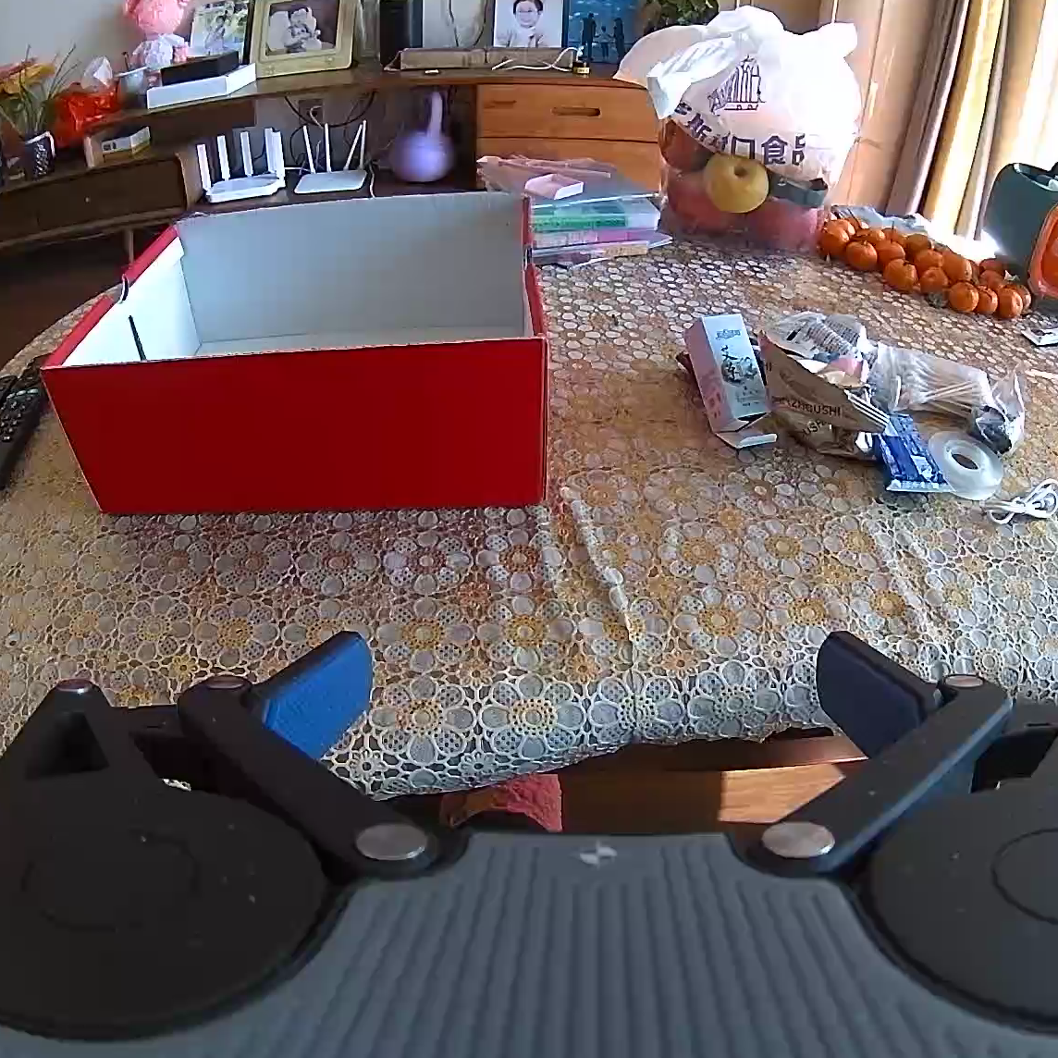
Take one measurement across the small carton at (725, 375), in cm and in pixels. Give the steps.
Real size ~ 8.9 cm
Edges: (711, 316), (744, 449)
Size in pixels = sqrt((744 - 711)**2 + (449 - 316)**2) = 137 px
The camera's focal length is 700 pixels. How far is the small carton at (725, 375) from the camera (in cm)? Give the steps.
Distance from the camera = focal length * real size / size in pixels = 700 * 8.9 / 137 = 45.5 cm
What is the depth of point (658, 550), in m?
0.368
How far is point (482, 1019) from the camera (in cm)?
3.8
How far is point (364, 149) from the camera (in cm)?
178.8
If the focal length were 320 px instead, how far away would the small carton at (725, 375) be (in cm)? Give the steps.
Distance from the camera = focal length * real size / size in pixels = 320 * 8.9 / 137 = 20.8 cm
